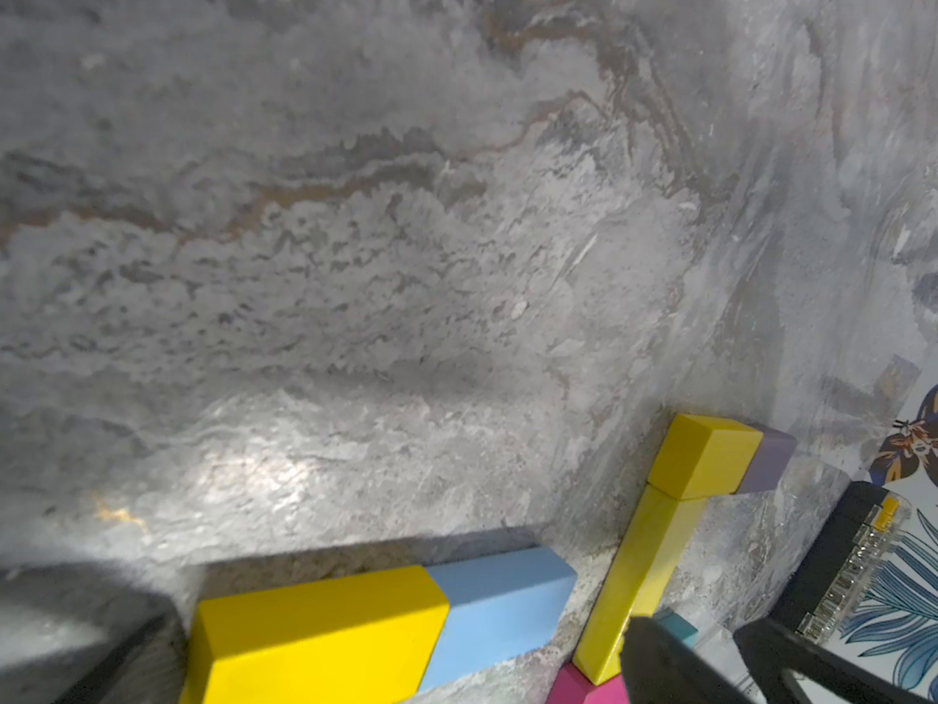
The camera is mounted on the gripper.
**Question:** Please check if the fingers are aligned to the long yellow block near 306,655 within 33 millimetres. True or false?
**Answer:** True.

